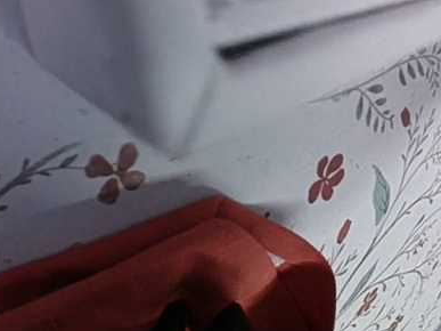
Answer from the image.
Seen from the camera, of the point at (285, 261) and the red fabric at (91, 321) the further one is the point at (285, 261).
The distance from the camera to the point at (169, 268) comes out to 7.8 cm.
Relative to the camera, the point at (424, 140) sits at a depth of 15.5 cm.
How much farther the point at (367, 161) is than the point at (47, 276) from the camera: 6.1 cm.
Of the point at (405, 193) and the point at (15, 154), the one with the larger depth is the point at (405, 193).
